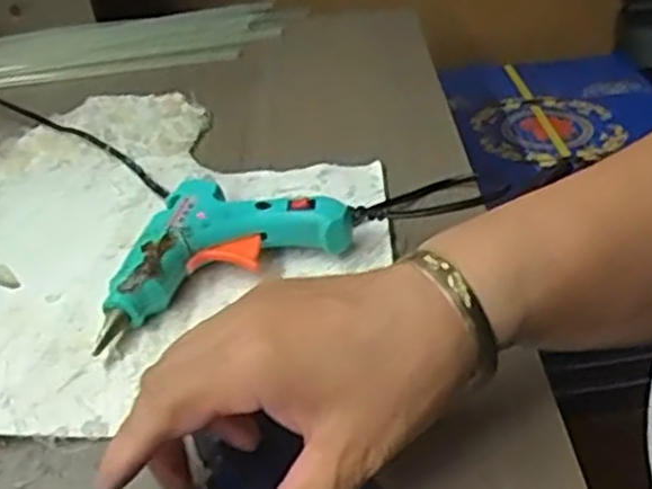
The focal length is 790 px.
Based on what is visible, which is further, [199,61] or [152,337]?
[199,61]

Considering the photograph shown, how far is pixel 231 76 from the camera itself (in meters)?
0.67

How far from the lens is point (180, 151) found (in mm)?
552

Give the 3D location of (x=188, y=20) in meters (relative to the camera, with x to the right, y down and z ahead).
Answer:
(-0.128, -0.208, 0.740)

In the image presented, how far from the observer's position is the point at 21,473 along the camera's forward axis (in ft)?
1.08

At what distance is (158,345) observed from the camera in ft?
1.25

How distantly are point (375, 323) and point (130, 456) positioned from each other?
94 mm

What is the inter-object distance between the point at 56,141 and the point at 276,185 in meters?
0.18

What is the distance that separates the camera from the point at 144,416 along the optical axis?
0.873 ft

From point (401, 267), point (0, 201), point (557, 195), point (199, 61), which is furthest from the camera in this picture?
point (199, 61)

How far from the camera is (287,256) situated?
16.88 inches

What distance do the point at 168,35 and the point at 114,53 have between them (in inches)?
2.00

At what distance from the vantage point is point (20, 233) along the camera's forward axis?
47.1 cm

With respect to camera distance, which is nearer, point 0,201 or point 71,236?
point 71,236

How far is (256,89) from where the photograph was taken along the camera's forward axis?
2.155 feet

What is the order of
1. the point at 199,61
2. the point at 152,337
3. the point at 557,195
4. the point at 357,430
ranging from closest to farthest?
the point at 357,430 → the point at 557,195 → the point at 152,337 → the point at 199,61

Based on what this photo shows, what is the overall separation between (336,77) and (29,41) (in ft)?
0.90

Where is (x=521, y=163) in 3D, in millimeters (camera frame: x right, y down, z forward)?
(183, -75, 729)

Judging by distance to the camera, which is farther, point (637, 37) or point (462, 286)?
point (637, 37)

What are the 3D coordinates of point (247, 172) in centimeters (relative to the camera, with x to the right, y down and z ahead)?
(-5.0, -4.6, 50.7)

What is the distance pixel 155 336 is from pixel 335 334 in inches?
5.93

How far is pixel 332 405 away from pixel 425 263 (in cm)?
6.4

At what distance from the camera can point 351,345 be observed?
0.26 metres
